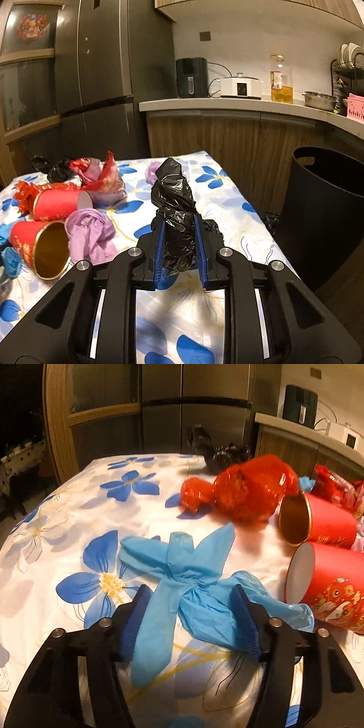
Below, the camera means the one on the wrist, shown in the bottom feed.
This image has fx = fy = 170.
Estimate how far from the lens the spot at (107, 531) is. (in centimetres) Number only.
16.4

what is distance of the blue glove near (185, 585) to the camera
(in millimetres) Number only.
114

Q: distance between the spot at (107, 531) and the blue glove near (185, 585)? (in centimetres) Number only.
10.2

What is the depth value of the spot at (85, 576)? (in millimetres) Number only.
124

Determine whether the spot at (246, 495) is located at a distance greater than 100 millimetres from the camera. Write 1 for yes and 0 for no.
1

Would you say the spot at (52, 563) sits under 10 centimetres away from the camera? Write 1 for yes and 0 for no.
0

